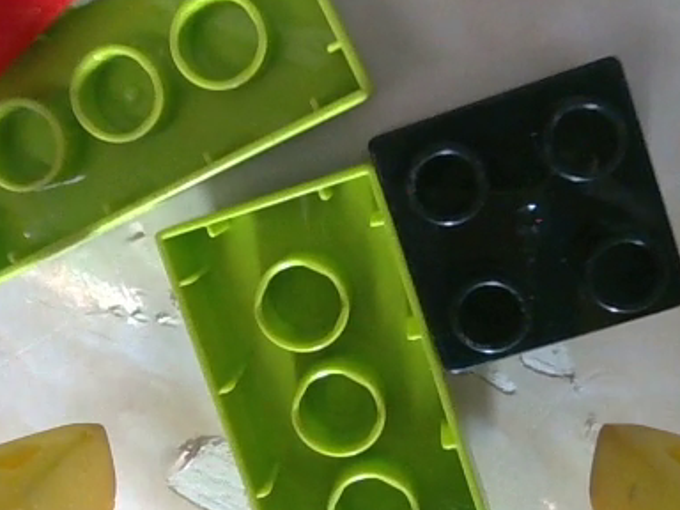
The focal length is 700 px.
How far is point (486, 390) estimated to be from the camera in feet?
0.357

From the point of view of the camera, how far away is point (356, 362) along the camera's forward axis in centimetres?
10.2

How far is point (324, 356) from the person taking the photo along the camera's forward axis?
10.2 cm

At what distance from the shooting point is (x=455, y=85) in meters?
0.100

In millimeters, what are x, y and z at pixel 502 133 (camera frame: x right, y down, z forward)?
(20, -15, 85)

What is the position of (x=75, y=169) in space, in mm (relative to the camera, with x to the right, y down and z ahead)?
(-38, -12, 99)

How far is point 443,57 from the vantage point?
9.9cm

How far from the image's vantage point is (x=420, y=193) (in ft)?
0.284

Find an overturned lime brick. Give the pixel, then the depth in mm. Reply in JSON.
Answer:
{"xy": [335, 404], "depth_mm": 104}

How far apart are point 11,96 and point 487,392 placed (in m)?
0.083

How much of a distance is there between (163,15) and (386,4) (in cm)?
3.2

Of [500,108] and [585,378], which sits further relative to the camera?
[585,378]

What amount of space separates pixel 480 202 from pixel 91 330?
0.067m

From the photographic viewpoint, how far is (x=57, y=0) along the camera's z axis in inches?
3.42

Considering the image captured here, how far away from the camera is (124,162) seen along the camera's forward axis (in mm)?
99

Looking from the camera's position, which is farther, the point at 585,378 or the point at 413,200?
the point at 585,378

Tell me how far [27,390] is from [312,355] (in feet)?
0.166

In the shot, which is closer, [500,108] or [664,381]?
[500,108]
